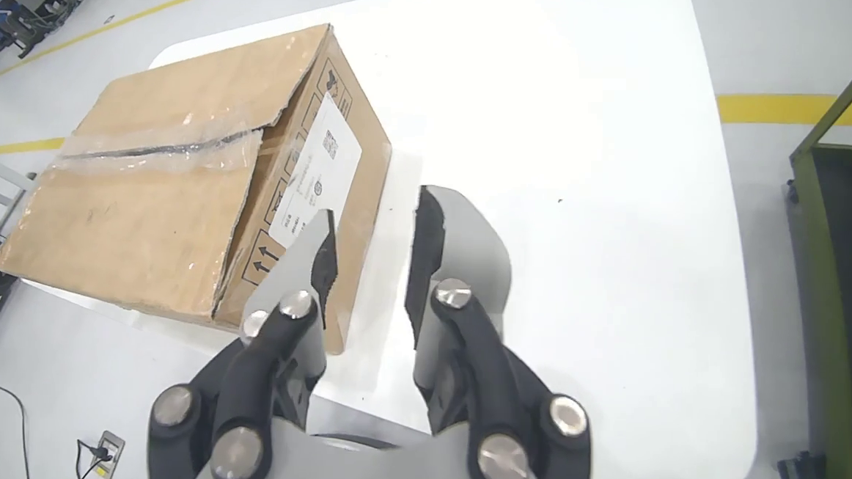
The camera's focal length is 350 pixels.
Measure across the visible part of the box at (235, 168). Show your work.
True size ≈ 33.9 cm
Edges: (76, 129), (378, 203)
Size in the image = √((378 - 76)² + (203 - 129)²) = 311 px
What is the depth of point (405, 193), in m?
0.38
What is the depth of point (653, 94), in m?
0.32
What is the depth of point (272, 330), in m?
0.08
